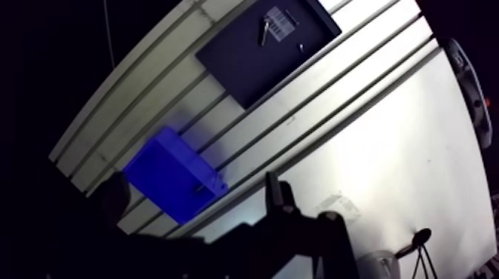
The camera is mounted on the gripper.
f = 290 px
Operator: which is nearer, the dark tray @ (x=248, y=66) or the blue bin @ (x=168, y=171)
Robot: The dark tray.
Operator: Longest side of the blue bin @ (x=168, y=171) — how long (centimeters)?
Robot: About 16.7 cm.
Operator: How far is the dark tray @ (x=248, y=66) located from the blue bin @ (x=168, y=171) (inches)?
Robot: About 10.0 in.
